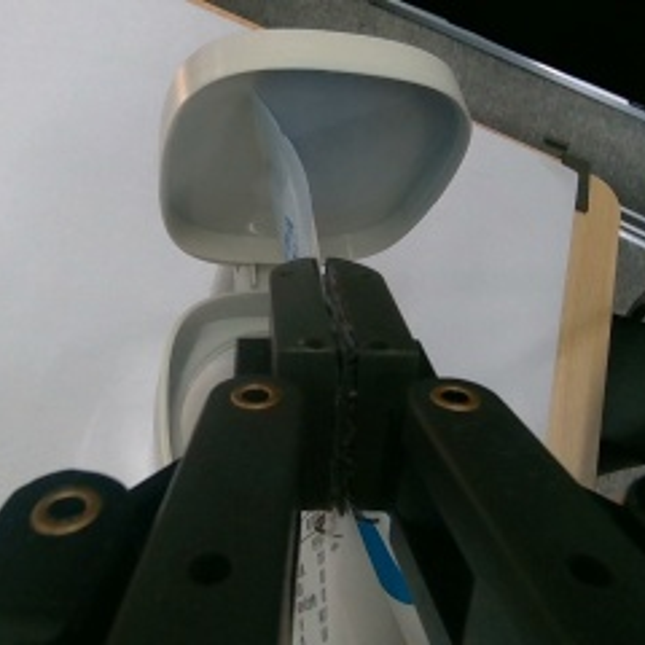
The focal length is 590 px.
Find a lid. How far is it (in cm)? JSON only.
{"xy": [348, 100], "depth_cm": 13.1}
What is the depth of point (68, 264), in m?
0.282
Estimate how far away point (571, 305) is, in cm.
34.6
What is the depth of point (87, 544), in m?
0.057
